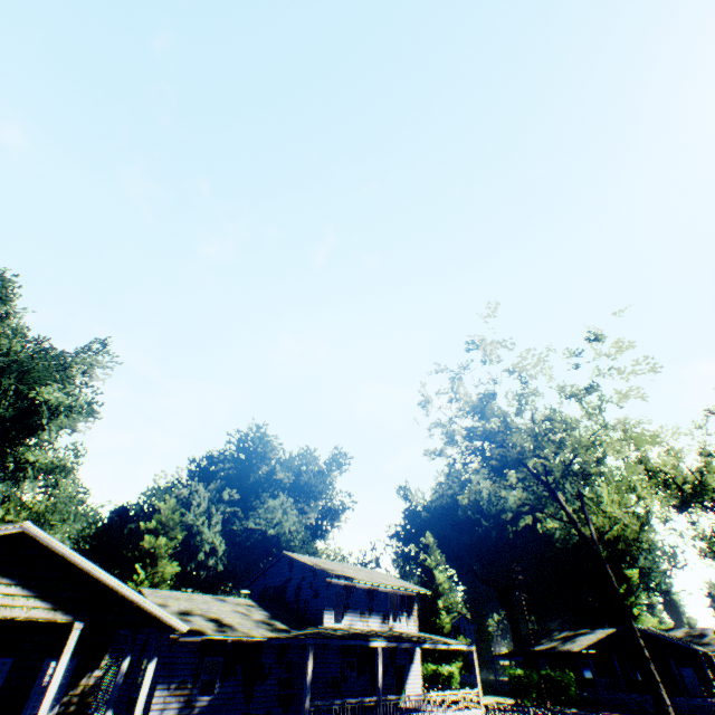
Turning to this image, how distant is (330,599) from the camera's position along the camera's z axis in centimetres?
2517

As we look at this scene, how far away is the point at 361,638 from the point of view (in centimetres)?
1994

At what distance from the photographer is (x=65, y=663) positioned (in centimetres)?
1024

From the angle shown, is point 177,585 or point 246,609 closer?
point 246,609

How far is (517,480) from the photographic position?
3164cm

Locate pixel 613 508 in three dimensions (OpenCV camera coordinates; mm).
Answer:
(18412, 10870, 25672)

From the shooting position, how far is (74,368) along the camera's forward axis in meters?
41.2

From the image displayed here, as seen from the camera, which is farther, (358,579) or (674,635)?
(674,635)

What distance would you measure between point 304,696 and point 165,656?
280 inches

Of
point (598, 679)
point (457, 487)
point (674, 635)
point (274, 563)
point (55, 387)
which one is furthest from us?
point (457, 487)

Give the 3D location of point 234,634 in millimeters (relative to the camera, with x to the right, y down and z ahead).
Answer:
(-6577, 14732, 19047)

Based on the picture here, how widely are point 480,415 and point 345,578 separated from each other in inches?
590

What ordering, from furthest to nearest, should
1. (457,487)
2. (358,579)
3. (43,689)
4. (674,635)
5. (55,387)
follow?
(457,487) > (674,635) > (55,387) > (358,579) > (43,689)

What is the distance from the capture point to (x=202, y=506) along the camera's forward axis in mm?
40062

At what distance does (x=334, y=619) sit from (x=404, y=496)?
55.9m

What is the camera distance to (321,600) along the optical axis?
82.4 feet

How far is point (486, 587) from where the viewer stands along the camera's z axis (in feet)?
243

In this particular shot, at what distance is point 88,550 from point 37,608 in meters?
43.6

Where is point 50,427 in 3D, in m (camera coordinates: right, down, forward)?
(-31.44, 7.16, 36.66)

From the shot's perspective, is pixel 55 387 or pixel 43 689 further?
pixel 55 387

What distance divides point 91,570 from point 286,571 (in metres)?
21.1

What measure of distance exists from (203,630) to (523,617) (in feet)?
265

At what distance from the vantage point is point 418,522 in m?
76.0
